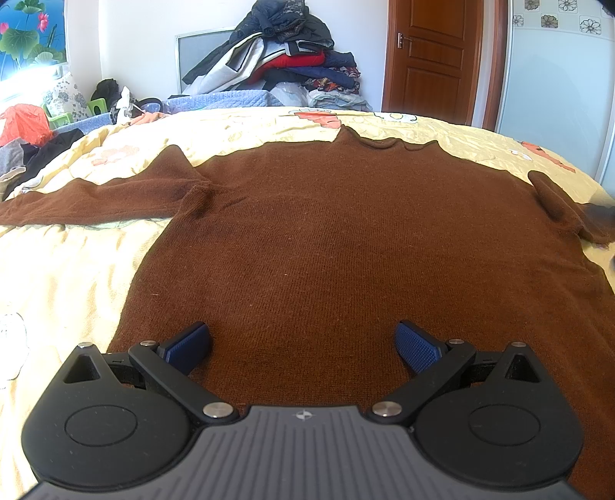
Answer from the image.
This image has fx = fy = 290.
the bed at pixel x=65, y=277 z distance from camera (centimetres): 16.5
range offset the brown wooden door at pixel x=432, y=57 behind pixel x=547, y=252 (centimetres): 162.9
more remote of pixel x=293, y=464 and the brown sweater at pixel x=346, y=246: brown sweater at pixel x=346, y=246
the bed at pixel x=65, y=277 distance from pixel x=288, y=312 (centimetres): 17.9
